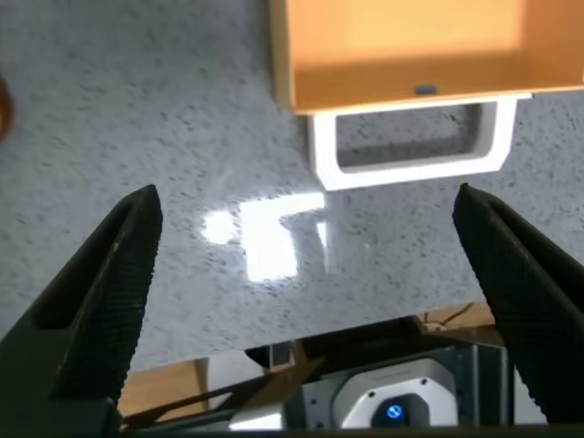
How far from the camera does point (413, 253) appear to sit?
34.1cm

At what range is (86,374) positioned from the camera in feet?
0.237

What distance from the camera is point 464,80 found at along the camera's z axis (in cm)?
30.1

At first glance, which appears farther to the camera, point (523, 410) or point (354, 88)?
point (523, 410)

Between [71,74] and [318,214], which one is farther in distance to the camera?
[318,214]

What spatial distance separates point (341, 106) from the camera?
0.235 m

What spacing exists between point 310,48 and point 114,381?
250 mm

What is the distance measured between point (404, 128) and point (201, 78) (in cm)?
15.6

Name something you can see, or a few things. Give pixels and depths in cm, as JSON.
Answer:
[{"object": "handle", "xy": [406, 139], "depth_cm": 30.9}]

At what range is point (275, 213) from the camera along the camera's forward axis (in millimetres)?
304

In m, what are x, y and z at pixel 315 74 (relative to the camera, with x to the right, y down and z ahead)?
(0.017, -0.102, 0.279)

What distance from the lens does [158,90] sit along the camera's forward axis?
261 millimetres

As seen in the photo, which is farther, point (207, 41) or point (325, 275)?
point (325, 275)

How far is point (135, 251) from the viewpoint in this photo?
0.320ft

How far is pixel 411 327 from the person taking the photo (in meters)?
0.469

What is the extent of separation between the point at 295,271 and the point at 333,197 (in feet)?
0.224

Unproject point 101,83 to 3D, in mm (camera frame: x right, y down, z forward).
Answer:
(-125, -89, 253)

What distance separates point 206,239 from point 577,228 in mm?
335
